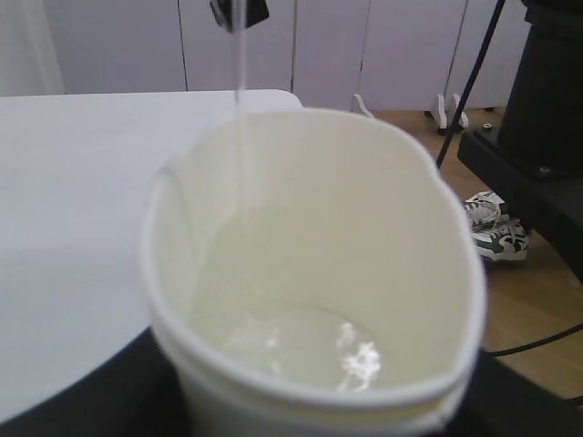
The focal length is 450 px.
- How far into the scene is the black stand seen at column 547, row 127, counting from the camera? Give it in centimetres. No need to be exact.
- 30 centimetres.
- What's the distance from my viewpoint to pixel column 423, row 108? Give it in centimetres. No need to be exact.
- 216 centimetres.
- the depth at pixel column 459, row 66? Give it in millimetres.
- 2078 millimetres.
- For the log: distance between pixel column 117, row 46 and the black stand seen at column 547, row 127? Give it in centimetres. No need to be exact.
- 146 centimetres.
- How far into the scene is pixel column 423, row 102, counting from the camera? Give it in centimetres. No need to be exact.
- 213 centimetres.
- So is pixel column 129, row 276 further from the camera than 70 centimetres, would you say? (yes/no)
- No.
